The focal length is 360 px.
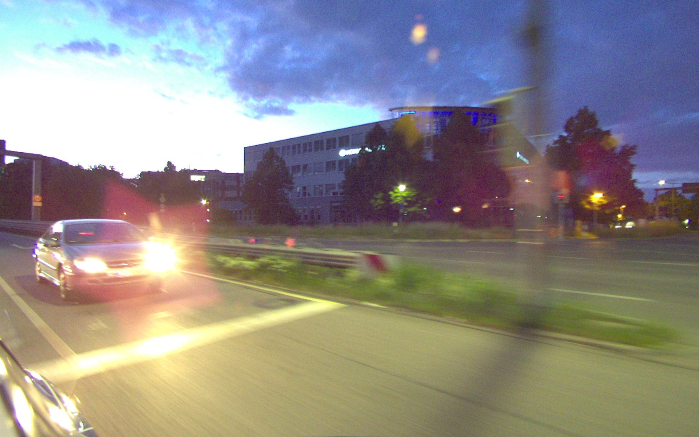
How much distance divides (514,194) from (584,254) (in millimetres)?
26318

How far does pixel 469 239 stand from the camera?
21572mm

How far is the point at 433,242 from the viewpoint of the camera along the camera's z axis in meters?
21.3

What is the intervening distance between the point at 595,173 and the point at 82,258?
42626 mm

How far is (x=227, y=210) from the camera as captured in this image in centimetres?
6649

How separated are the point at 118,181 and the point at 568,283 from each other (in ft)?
274

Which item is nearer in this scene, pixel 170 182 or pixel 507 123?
pixel 507 123

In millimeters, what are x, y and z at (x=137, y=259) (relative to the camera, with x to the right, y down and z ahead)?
(-3953, 791, 6932)

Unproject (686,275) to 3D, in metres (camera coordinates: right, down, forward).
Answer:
(8.67, 1.43, 9.21)

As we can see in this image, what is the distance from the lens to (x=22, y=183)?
66611 mm

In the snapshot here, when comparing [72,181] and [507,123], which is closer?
[507,123]

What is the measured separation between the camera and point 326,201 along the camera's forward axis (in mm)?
52620

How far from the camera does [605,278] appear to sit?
8.74 meters

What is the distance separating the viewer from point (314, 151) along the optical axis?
6133cm

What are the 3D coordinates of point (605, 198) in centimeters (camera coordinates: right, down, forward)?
(2591, -179, 3601)

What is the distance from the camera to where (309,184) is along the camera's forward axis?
202 feet

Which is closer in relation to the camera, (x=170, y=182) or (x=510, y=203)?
(x=510, y=203)

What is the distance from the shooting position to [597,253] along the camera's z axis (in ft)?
49.1

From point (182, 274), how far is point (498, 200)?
36788 mm

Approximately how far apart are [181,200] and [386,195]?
36246mm

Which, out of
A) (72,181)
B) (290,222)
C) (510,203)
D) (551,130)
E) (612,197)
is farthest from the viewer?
(72,181)

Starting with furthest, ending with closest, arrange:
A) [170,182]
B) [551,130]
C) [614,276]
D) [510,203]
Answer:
[170,182] > [510,203] > [614,276] > [551,130]

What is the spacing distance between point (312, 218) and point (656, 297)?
4450 cm
